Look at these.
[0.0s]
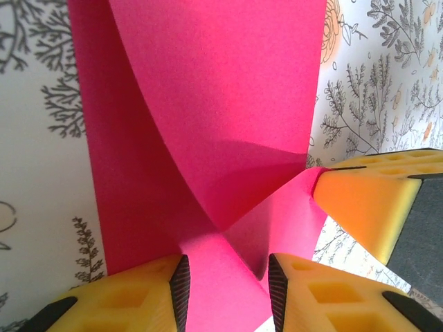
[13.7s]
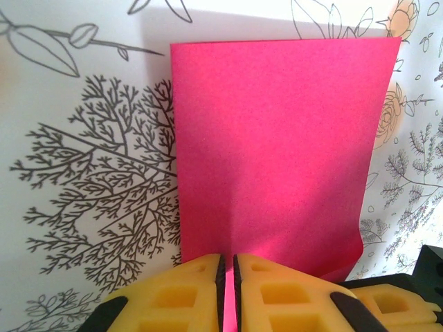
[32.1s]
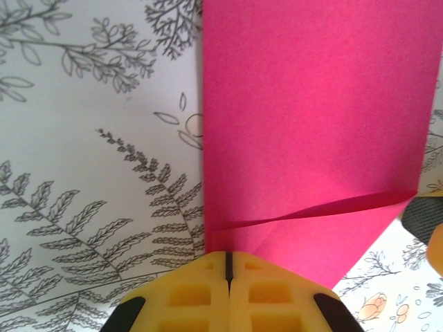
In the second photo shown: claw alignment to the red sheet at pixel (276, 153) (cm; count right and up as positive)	1.6, 3.6
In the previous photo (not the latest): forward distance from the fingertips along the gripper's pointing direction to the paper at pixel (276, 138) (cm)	1.4
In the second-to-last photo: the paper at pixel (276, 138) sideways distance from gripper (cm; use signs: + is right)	1.6
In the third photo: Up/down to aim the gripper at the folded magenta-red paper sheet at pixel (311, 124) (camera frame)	up
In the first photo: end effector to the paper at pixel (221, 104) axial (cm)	1.7
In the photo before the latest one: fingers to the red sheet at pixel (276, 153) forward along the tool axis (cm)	1.4
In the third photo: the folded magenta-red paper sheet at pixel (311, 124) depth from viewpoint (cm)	9.5
